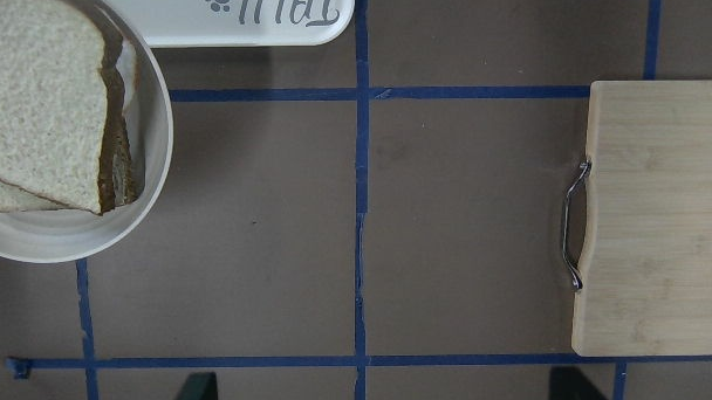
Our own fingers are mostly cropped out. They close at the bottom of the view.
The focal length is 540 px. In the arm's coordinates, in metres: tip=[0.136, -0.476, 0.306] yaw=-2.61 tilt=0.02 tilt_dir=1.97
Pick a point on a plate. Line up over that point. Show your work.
Plate: pixel (62, 235)
Where the gripper would land: (355, 212)
Offset right in the picture ≈ -0.204 m
Offset up in the picture ≈ 0.003 m
Picture right, in the arm's axes = (cos(yaw), sin(yaw)) = (cos(-2.61), sin(-2.61)) = (-0.862, -0.507)
Picture up, in the arm's axes = (-sin(yaw), cos(yaw)) = (0.507, -0.862)
Move = offset right * picture right + offset up * picture up = -0.204 * (-0.862, -0.507) + 0.003 * (0.507, -0.862) = (0.177, 0.101) m
Goal = tip + move = (0.136, -0.476) + (0.177, 0.101) = (0.313, -0.375) m
Distance to move = sqrt(0.177^2 + 0.101^2) = 0.204 m
Lined up to begin with (within 0.02 m)? 0.204 >= 0.02, so no
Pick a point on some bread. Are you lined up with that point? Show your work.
Bread: pixel (41, 80)
Where the gripper would land: (355, 212)
Offset right in the picture ≈ -0.190 m
Offset up in the picture ≈ 0.105 m
Picture right, in the arm's axes = (cos(yaw), sin(yaw)) = (cos(-2.61), sin(-2.61)) = (-0.862, -0.507)
Picture up, in the arm's axes = (-sin(yaw), cos(yaw)) = (0.507, -0.862)
Move = offset right * picture right + offset up * picture up = -0.190 * (-0.862, -0.507) + 0.105 * (0.507, -0.862) = (0.217, 0.006) m
Goal = tip + move = (0.136, -0.476) + (0.217, 0.006) = (0.353, -0.470) m
Distance to move = sqrt(0.217^2 + 0.006^2) = 0.217 m
Lined up (within 0.02 m)? 0.217 >= 0.02, so no
